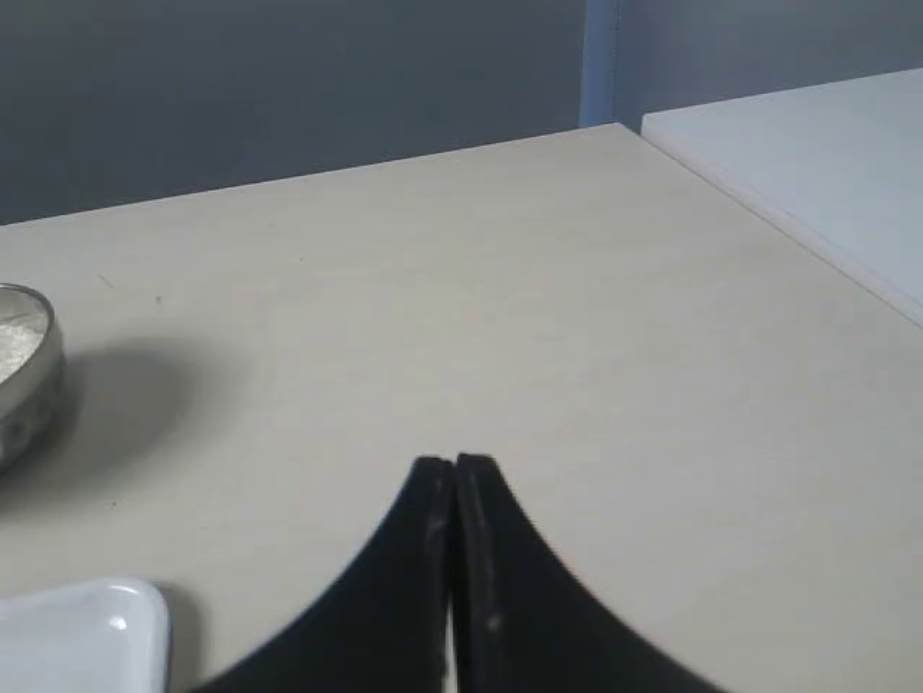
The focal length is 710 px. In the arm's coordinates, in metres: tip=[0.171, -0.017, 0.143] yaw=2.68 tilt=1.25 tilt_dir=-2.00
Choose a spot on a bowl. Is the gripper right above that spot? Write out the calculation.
Bowl: pixel (33, 367)
Going straight down, the gripper lands: below the image
Gap right in the image ≈ -0.210 m
Gap up in the image ≈ 0.175 m
Image right, in the arm's axes = (cos(yaw), sin(yaw)) = (cos(2.68), sin(2.68)) = (-0.895, 0.445)
Image up, in the arm's axes = (-sin(yaw), cos(yaw)) = (-0.445, -0.895)
Move = gap right * image right + gap up * image up = -0.210 * (-0.895, 0.445) + 0.175 * (-0.445, -0.895) = (0.110, -0.250) m
Target = tip + move = (0.171, -0.017) + (0.110, -0.250) = (0.281, -0.267) m
Length of the move = sqrt(0.110^2 + (-0.250)^2) = 0.273 m
Lined up (within 0.02 m)? 0.273 >= 0.02, so no
